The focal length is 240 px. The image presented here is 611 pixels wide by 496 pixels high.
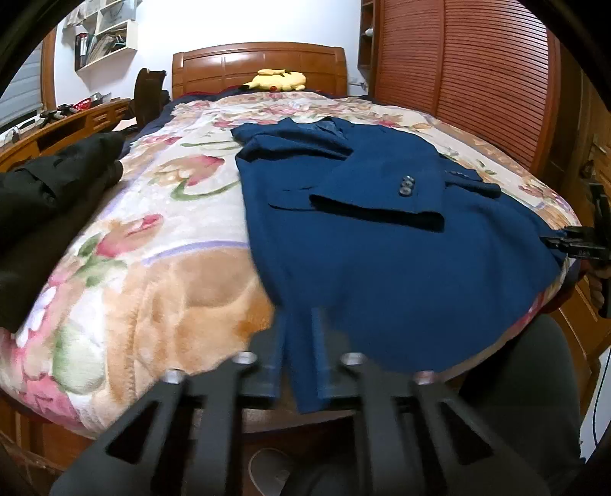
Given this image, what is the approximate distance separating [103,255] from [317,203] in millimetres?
206

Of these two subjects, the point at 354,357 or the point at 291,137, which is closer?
the point at 354,357

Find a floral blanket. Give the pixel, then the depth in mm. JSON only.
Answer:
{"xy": [152, 267], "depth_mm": 142}

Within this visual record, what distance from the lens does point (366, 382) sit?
6.3 cm

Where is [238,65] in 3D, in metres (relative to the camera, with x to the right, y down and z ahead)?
(-0.426, -1.358, 1.219)

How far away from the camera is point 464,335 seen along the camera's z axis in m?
0.106

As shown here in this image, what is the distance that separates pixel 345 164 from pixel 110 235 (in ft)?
0.876

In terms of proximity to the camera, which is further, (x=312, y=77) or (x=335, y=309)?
(x=312, y=77)

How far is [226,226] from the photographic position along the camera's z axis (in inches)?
7.59

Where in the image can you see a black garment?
(46, 190)

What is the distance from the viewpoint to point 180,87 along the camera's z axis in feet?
3.889

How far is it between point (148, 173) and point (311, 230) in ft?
1.047

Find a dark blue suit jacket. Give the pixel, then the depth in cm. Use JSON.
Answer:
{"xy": [382, 244], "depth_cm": 16.2}

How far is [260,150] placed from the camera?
0.325 m

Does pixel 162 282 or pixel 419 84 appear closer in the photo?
pixel 162 282

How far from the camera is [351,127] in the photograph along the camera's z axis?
52.4cm

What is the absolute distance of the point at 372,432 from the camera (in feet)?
0.148

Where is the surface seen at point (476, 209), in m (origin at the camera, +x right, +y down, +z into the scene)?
(0.171, -0.046, 0.177)

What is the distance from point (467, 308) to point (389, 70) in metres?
1.661

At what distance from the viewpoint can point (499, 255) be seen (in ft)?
0.453
